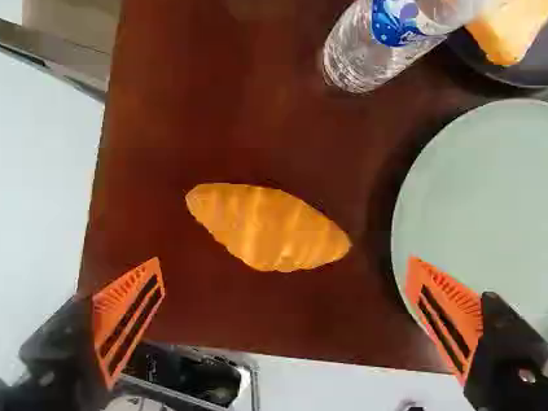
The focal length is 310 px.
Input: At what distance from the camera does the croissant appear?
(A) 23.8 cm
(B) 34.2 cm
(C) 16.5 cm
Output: A
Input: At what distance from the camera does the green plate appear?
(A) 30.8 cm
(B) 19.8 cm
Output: A
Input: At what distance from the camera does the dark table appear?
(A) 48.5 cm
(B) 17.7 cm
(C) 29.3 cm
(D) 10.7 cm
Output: C
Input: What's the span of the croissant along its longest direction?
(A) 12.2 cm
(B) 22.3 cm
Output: A
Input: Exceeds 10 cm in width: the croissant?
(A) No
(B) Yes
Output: A
